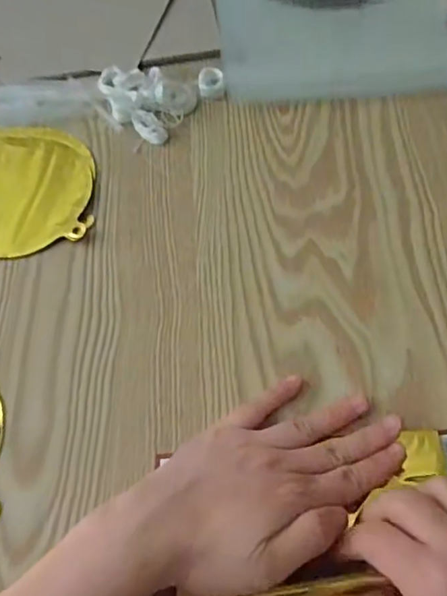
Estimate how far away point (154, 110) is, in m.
0.425
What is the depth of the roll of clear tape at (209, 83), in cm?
45.1
